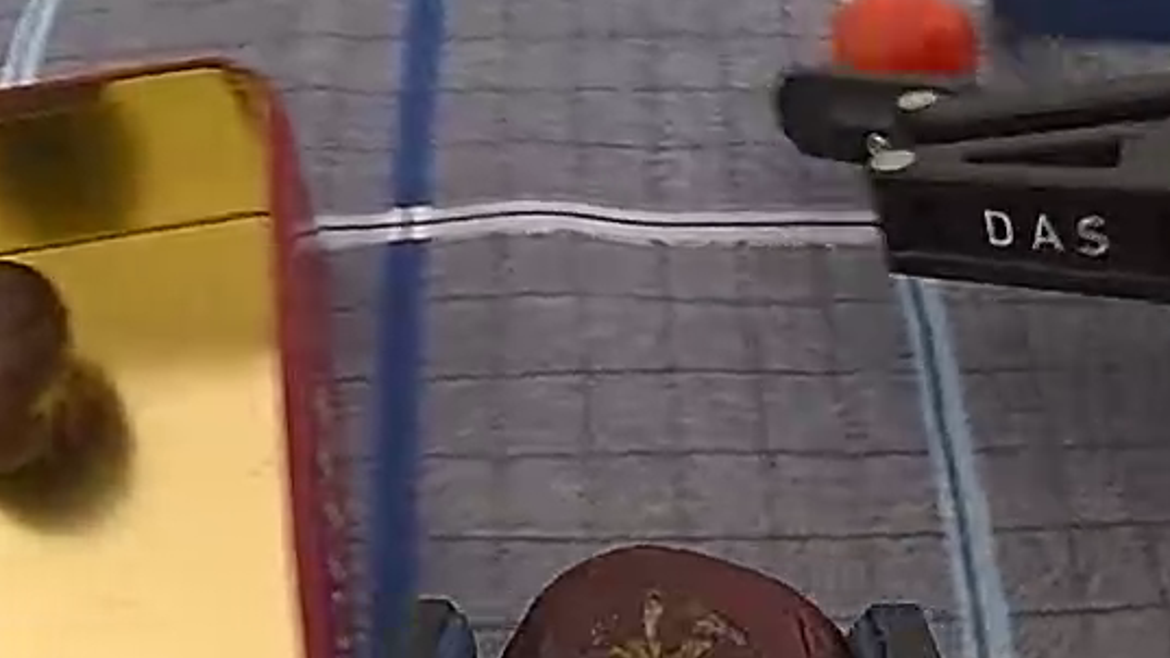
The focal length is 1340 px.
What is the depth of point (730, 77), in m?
0.31
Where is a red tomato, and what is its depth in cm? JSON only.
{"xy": [892, 29], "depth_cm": 29.0}
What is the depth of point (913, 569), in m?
0.24
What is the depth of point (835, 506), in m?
0.25
